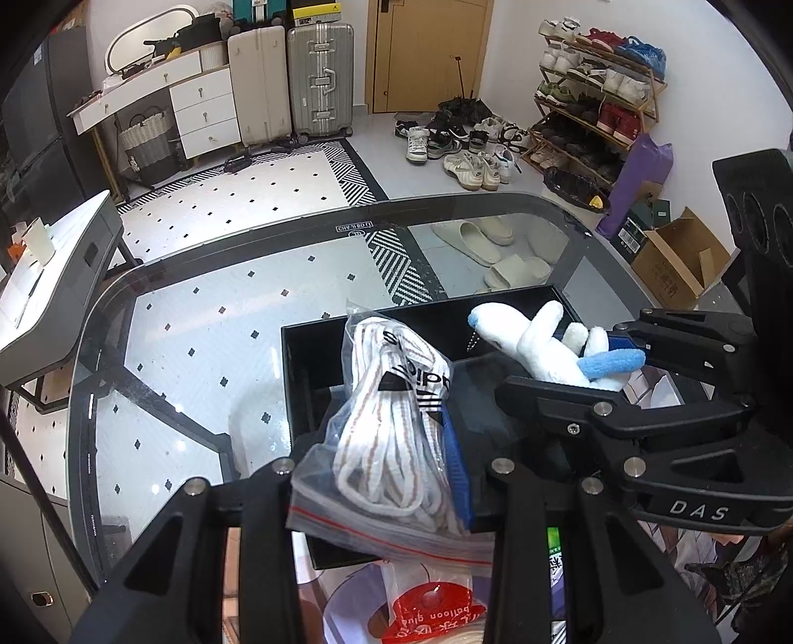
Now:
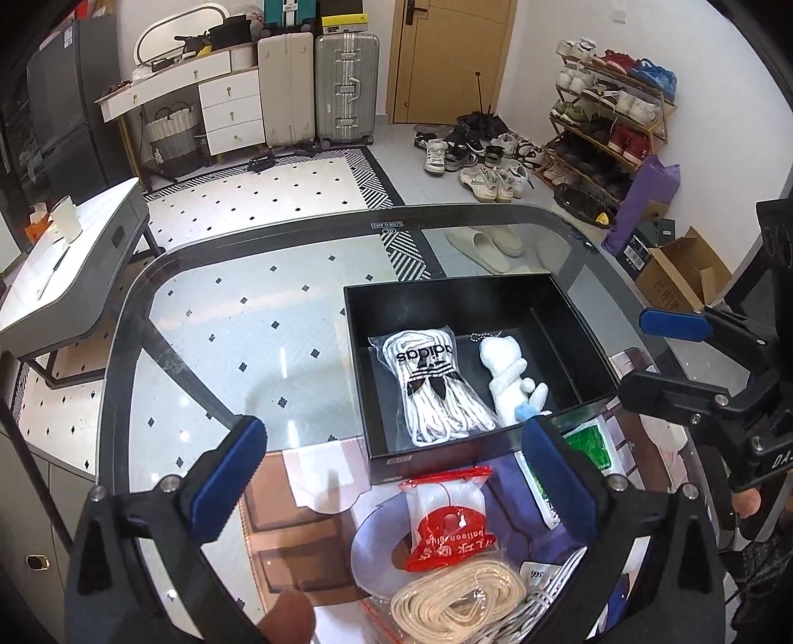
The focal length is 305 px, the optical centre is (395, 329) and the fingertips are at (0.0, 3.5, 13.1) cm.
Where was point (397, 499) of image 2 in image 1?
[370, 569]
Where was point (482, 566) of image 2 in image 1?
[470, 637]
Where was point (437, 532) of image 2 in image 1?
[414, 612]
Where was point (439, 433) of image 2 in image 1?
[404, 500]
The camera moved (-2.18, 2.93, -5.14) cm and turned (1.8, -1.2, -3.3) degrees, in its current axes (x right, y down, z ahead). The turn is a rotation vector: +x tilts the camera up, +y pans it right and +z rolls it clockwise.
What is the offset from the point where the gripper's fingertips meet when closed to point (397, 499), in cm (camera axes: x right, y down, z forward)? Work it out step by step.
Same point in image 1: (370, 569)
Lens distortion: too large to triangulate
Depth ≈ 18.7 cm
Right of the camera ≈ 0.2 cm
Down from the camera ≈ 11.8 cm
From the fingertips = (right, down, depth) − fingertips = (0.2, 11.8, 18.7) − (0.0, 3.5, 13.1) = (0.2, 8.3, 5.6) cm
Would closing now pinch that exact spot? no
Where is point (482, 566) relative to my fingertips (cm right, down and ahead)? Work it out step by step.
Same point in image 1: (470, 637)
Lens distortion: too large to triangulate
Depth ≈ 14.6 cm
Right of the camera ≈ 5.7 cm
Down from the camera ≈ 15.3 cm
From the fingertips = (right, down, depth) − fingertips = (5.7, 15.3, 14.6) − (0.0, 3.5, 13.1) = (5.7, 11.8, 1.5) cm
Would closing now pinch that exact spot? no
